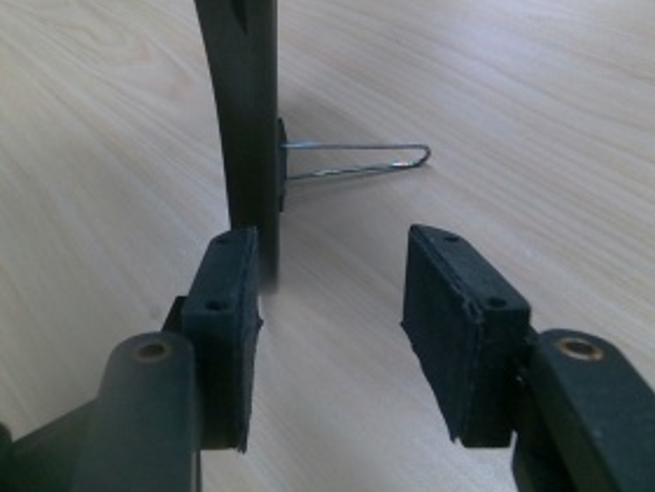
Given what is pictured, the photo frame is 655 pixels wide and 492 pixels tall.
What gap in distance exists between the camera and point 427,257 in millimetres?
95

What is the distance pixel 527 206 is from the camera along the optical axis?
0.231 metres

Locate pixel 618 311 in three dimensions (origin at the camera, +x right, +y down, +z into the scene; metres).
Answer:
(0.110, 0.025, 0.200)

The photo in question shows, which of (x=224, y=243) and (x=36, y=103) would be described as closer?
(x=224, y=243)

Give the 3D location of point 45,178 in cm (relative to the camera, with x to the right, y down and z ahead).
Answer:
(-16.1, -3.9, 27.7)

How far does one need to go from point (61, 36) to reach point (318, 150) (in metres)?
0.241

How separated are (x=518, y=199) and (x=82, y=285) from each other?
205 millimetres

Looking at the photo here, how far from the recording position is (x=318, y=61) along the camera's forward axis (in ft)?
0.999

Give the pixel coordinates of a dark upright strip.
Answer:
(243,75)

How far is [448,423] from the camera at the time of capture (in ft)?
0.288

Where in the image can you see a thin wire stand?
[355,162]

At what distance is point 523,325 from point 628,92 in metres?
0.238

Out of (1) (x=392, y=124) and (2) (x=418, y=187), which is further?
(1) (x=392, y=124)

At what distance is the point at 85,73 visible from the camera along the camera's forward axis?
329 mm

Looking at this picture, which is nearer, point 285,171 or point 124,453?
point 124,453

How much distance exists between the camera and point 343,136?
0.267 meters

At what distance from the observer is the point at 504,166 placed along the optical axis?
0.245 m

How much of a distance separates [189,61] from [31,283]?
0.171 meters

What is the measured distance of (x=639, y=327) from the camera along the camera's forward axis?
196mm
